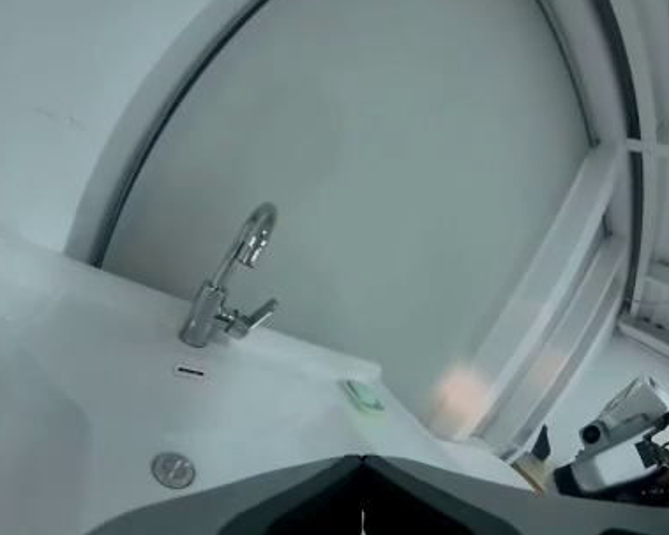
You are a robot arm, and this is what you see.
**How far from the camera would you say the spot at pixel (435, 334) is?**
39.3 inches

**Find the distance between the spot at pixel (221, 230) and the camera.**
23.3 inches

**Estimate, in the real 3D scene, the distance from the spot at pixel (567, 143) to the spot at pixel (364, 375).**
60.7 inches

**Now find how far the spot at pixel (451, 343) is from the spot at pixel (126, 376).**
44.3 inches

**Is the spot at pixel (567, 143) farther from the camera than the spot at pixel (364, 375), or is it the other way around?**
the spot at pixel (567, 143)

